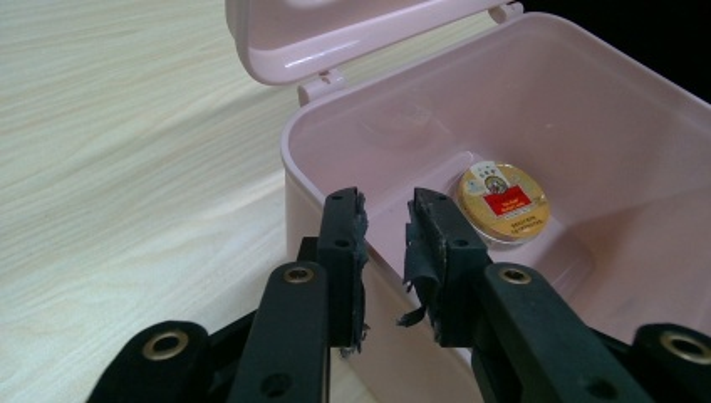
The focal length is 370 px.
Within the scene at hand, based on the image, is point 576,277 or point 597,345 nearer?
point 597,345

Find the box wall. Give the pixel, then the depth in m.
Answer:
(327,180), 0.195 m

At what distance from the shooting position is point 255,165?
28.3cm

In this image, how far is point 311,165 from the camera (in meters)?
0.17

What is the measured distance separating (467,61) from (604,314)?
0.20 m

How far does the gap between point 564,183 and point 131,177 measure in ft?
1.05

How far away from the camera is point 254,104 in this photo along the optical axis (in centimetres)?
32.1

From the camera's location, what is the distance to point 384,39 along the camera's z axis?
0.17m

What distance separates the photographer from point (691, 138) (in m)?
0.21

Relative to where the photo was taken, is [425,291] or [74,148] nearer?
[425,291]

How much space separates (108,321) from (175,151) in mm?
129

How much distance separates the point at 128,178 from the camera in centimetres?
25.7

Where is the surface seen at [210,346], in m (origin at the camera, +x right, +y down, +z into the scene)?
(-0.025, 0.025, 0.061)

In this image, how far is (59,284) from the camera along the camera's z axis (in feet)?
0.69

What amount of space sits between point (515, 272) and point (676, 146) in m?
0.22

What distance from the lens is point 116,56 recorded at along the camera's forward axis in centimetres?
32.7

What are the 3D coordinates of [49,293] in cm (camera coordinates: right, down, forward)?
(-17.6, 5.3, 20.8)

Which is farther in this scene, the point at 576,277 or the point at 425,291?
the point at 576,277
